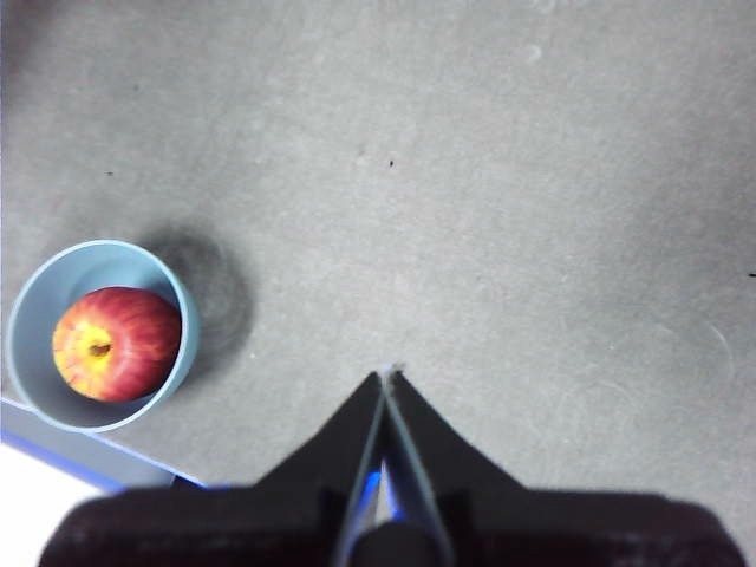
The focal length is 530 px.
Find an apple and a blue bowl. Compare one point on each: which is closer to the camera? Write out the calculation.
Apple: at (116, 339), depth ≈ 32.3 cm
Blue bowl: at (96, 265), depth ≈ 37.0 cm
Compare the depths: 32.3 < 37.0
Answer: apple
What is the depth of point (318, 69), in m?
0.408
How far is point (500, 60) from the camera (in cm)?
39.1
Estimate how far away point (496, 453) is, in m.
0.346
